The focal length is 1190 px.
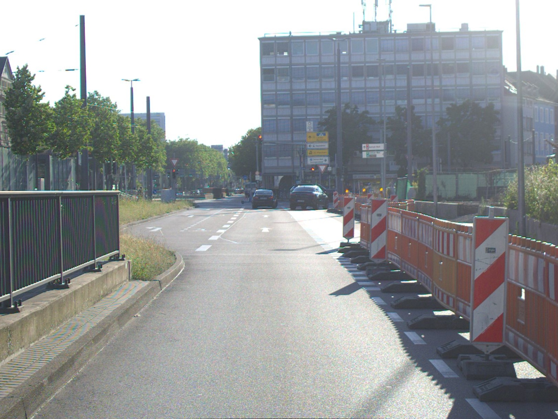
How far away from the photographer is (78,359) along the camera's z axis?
9659 mm

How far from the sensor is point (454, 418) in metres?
8.13

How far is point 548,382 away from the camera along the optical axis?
9.04 m

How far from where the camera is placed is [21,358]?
9389 millimetres

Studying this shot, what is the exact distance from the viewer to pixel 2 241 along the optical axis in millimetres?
9722

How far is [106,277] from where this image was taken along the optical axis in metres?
14.2

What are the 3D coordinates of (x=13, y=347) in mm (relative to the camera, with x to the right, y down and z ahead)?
(-2025, 1044, 9090)

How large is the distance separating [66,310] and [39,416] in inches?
138

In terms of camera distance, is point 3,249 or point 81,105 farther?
point 81,105

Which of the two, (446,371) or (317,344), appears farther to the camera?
(317,344)

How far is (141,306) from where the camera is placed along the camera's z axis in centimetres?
1406

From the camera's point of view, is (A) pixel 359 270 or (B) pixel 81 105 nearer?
(A) pixel 359 270

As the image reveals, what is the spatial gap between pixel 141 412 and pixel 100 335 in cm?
312

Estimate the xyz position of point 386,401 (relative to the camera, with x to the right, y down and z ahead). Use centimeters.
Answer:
(78, 139, 872)

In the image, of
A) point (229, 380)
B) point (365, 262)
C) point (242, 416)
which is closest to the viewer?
point (242, 416)

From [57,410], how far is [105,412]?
0.38 meters

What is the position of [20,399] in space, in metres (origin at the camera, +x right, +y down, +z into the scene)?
(-1.68, 1.23, 7.77)

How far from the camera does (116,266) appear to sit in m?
16.0

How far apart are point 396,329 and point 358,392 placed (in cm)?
397

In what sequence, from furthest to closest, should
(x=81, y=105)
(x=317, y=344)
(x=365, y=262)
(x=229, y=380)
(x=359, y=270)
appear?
(x=81, y=105), (x=365, y=262), (x=359, y=270), (x=317, y=344), (x=229, y=380)

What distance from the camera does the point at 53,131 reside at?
4225 cm

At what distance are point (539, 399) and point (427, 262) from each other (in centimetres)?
908

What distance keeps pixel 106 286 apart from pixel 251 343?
3.05 m
